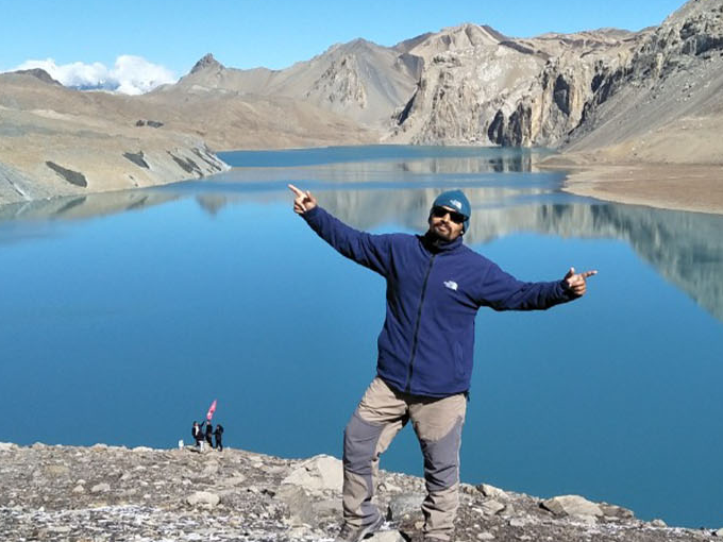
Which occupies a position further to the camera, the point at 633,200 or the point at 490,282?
the point at 633,200

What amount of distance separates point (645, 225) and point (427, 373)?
4503cm

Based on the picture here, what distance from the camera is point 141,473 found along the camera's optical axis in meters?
10.5

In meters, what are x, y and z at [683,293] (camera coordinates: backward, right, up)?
(-29.63, 10.76, -0.77)

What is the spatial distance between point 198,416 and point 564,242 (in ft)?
92.6

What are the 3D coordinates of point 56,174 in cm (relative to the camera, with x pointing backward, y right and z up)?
(-6697, -2175, 695)

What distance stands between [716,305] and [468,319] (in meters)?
24.8

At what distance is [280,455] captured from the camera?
15181 millimetres

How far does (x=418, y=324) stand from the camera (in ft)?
17.4

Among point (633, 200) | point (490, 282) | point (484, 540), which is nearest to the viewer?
point (490, 282)

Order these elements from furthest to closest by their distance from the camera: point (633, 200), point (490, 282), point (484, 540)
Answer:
1. point (633, 200)
2. point (484, 540)
3. point (490, 282)

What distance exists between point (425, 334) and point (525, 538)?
3.35 m

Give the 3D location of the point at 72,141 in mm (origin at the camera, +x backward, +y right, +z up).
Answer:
(-75719, -23353, 10557)

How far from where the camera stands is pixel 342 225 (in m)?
5.78

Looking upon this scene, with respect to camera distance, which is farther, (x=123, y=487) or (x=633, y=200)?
(x=633, y=200)

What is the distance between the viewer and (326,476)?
10.6m

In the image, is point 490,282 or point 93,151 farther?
point 93,151

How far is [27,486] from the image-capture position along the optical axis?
32.0ft

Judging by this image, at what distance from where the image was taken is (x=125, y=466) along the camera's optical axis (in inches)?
429

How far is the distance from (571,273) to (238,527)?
4.35 metres

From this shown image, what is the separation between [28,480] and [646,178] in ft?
218

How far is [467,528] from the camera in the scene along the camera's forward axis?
7993 mm

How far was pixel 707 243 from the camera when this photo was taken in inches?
1579
